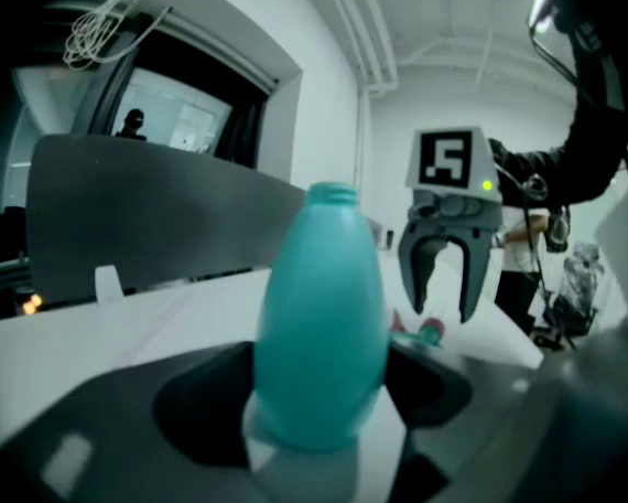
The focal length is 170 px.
Of the surface at x=216, y=147 and the upright spray bottle at pixel x=322, y=321, is the latter farther from the camera?
Answer: no
Of the surface at x=214, y=304 and the surface at x=368, y=252, is the latter farther from the camera?
Answer: no
Of the surface at x=355, y=141 and the surface at x=235, y=356, is the latter farther from the camera?
Answer: no
Of the surface at x=422, y=271 and the surface at x=186, y=250, is the latter farther from the camera?
Answer: yes
Distance of the surface at x=214, y=304 relative to the surface at x=186, y=250 (meters)? Just the number.
Answer: 0.13
The surface at x=368, y=252 is how far from the upright spray bottle at pixel x=322, y=321 (meters)? Just the number.
Answer: 0.03
The surface at x=216, y=147 is how far from the surface at x=235, y=356 (meters)? Just the number.
Answer: 1.23
